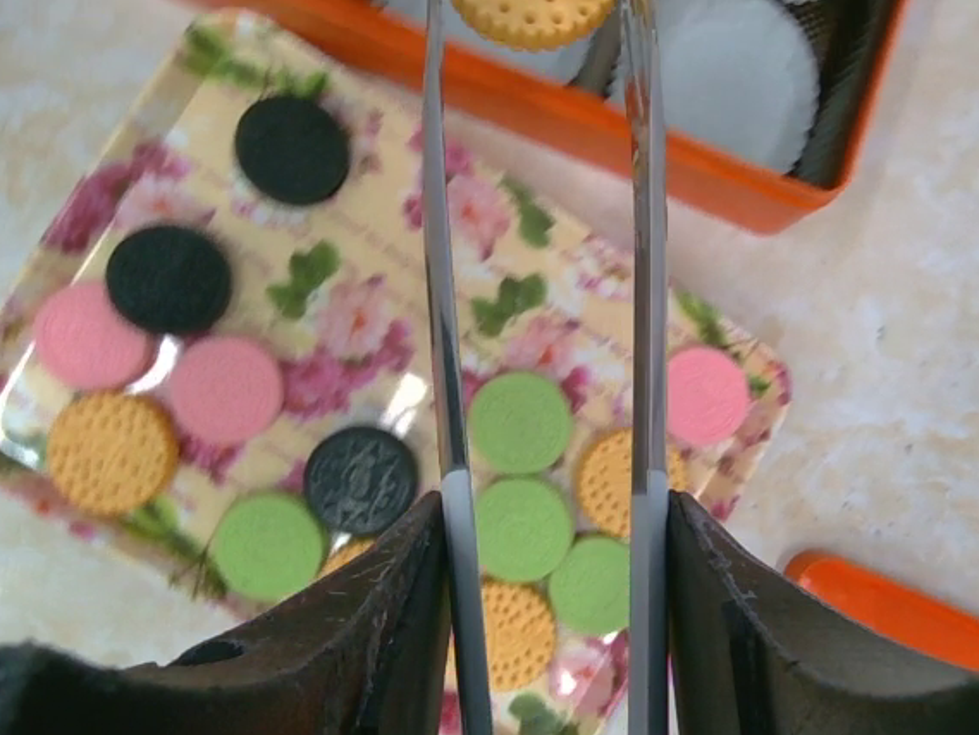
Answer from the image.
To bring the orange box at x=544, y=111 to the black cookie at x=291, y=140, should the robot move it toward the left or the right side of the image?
Left.

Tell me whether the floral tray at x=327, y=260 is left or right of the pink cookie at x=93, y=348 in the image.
Right.

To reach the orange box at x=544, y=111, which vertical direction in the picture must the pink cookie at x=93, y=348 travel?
Up.

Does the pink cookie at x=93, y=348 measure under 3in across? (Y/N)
Y.

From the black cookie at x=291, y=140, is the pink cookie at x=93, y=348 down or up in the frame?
Down.

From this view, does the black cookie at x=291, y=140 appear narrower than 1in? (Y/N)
N.

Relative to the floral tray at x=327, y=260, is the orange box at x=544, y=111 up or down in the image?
Up.

